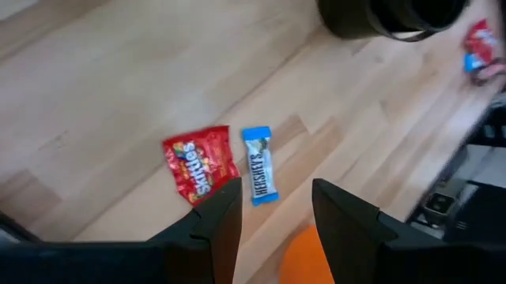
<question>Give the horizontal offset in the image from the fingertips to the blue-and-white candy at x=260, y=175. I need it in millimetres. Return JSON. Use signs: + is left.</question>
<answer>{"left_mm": 5}</answer>
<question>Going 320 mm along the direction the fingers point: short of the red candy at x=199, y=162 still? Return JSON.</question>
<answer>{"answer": false}</answer>
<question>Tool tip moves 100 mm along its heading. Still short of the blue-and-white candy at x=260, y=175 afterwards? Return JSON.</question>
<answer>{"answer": true}</answer>
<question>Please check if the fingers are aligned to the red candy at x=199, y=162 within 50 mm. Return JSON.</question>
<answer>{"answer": false}</answer>
